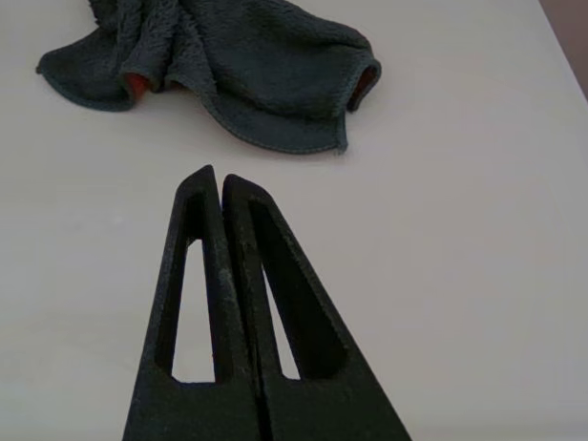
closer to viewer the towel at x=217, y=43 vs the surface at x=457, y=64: The towel at x=217, y=43
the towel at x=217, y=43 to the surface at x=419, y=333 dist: 17 cm
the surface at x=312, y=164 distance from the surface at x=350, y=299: 8 cm
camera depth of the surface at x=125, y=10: 30 cm
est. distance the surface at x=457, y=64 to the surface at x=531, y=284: 14 cm
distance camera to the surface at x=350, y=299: 29 cm
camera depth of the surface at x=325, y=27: 33 cm
